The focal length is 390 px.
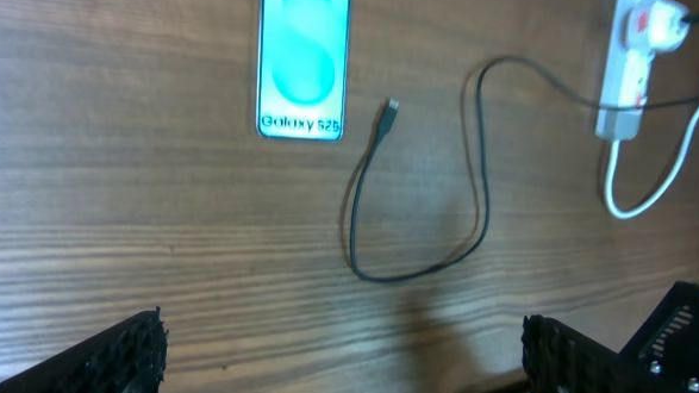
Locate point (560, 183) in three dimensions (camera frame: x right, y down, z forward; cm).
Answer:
(25.7, -1.5, 46.7)

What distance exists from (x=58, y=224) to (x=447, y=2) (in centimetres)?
35.9

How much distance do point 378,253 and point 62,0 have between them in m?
0.30

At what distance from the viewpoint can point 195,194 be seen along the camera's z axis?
0.935ft

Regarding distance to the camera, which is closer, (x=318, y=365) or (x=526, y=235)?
(x=318, y=365)

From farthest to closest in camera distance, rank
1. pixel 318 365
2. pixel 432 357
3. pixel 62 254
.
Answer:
pixel 432 357, pixel 318 365, pixel 62 254

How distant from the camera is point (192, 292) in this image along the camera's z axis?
11.60 inches

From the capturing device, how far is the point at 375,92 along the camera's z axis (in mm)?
338

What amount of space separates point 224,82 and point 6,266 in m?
0.18

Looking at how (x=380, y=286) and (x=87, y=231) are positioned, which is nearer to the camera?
(x=87, y=231)

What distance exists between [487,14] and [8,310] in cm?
45.6

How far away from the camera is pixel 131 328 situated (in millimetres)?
82

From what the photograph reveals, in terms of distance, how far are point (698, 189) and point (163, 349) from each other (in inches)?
32.27

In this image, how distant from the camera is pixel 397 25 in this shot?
0.34 m

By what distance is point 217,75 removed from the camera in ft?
0.92

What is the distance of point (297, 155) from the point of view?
0.32 m

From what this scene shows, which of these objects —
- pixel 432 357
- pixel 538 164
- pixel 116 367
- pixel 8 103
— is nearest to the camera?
pixel 116 367

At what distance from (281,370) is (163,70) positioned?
0.26 meters

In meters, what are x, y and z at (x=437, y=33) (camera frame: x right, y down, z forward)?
(0.082, -0.151, 0.357)

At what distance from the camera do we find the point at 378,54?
1.091ft

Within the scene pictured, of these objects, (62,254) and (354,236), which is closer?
(62,254)

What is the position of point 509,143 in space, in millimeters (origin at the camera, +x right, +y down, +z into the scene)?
(174, -58, 419)

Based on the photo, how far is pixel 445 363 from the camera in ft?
1.41
